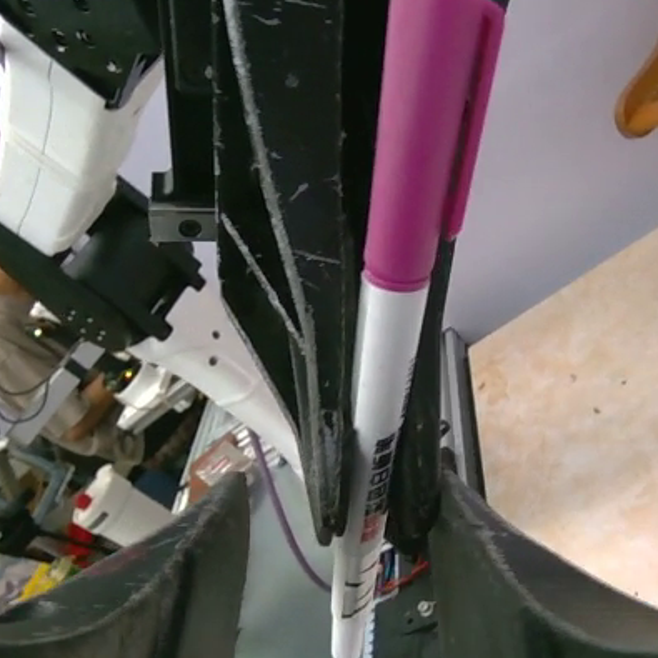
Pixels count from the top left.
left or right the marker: Right.
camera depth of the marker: 8 centimeters.
